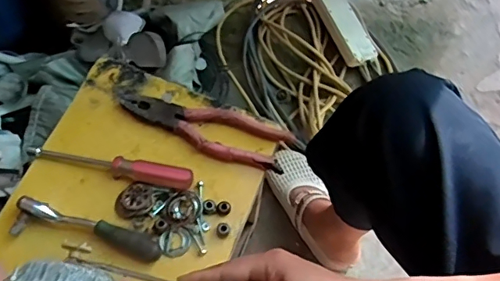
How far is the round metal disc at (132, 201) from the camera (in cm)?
50.6
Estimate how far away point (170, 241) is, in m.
0.489
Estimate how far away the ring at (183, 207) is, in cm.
50.2
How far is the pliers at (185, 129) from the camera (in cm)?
53.9
